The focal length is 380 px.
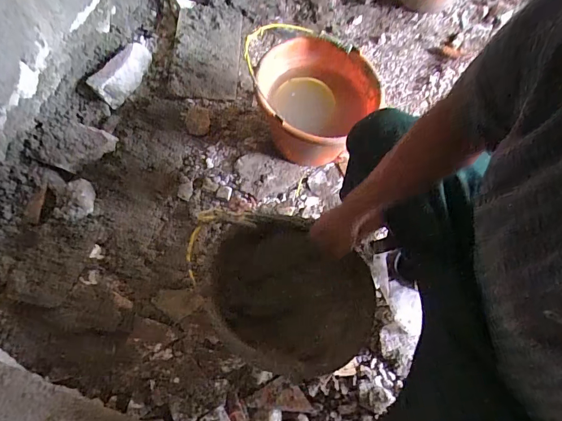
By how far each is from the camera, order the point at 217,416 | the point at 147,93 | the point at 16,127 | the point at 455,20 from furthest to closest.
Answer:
the point at 455,20, the point at 147,93, the point at 16,127, the point at 217,416

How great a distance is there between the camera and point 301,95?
2.936 ft

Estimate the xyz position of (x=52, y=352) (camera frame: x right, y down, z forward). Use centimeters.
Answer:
(-47.4, 29.7, 80.0)

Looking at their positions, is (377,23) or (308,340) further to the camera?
(377,23)

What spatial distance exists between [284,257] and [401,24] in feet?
2.81

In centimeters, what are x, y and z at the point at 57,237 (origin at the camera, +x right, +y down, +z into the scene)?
(-50.6, 6.2, 87.1)

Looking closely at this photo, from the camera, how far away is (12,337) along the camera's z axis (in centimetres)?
80.0

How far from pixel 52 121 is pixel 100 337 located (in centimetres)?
56.5

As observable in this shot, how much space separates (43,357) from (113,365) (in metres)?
0.15

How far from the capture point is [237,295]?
681 millimetres

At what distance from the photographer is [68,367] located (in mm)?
792

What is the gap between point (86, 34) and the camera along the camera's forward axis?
3.467ft

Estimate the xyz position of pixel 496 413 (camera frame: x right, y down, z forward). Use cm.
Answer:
(24.9, 23.5, 44.5)

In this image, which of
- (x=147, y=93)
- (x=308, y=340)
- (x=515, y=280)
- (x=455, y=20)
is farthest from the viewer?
(x=455, y=20)

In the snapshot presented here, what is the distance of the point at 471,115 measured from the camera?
408 millimetres

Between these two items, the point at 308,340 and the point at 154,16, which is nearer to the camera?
the point at 308,340

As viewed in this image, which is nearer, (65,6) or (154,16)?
(65,6)

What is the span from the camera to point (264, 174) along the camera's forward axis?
3.081 feet

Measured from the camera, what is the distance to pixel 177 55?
1.07 meters

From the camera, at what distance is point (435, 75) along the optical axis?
3.462 feet

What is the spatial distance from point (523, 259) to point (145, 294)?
0.75 meters

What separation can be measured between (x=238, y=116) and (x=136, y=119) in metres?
0.27

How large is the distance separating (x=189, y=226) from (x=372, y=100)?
0.51 m
